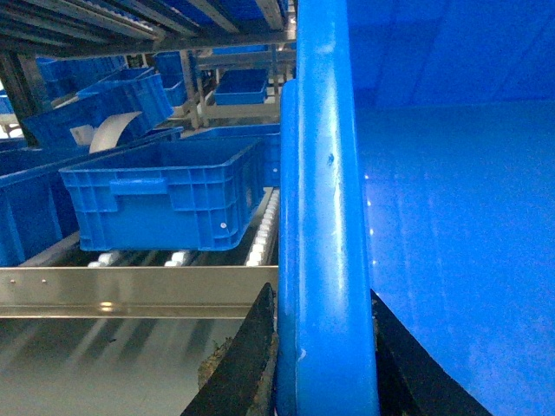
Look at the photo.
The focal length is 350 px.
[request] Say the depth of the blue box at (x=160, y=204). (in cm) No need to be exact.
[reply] roughly 63 centimeters
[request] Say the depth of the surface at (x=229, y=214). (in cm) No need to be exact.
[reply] roughly 65 centimeters
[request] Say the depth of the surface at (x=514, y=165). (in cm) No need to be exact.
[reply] roughly 26 centimeters
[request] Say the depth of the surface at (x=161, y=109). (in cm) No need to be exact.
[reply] roughly 135 centimeters
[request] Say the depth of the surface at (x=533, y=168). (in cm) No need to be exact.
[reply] roughly 26 centimeters
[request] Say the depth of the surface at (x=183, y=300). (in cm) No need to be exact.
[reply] roughly 60 centimeters
